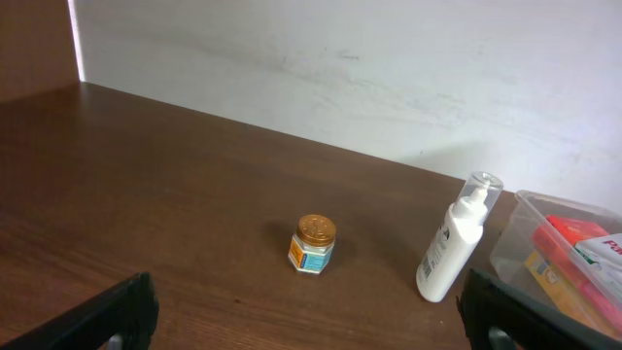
Query: distance from camera to point (475, 137), in meters? Number only.
Result: 0.595
Query: Quick one: depth of point (600, 308), in meters? Number only.
Result: 0.264
Query: Check whether point (290, 157) lies at a greater depth than point (212, 309).
Result: Yes.
